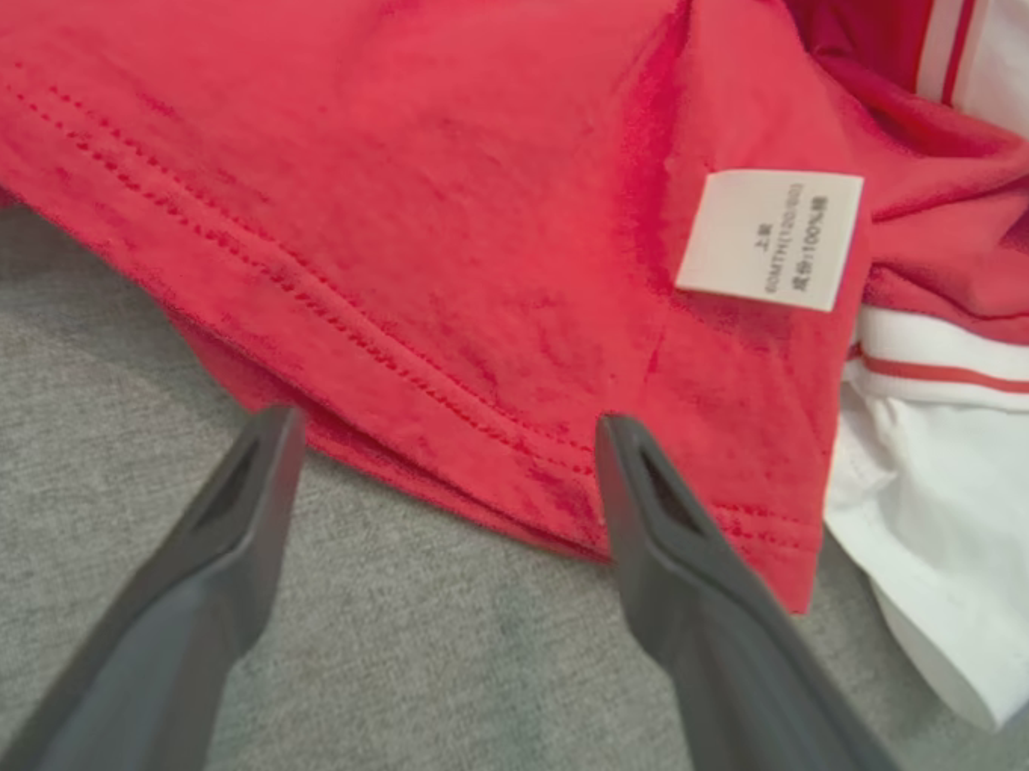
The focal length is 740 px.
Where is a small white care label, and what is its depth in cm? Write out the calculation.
Position in the image: (771, 236)
Opposite edges: (696, 220), (849, 245)
Apparent size = √((849 - 696)² + (245 - 220)²) = 155 px
True size ≈ 2.8 cm
Depth = focal length · true size / apparent size = 740 · 2.8 / 155 = 13.4 cm
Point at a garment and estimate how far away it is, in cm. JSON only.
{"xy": [375, 123], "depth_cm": 12.4}
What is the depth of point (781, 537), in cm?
13.5
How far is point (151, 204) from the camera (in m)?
0.11
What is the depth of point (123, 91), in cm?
11.2
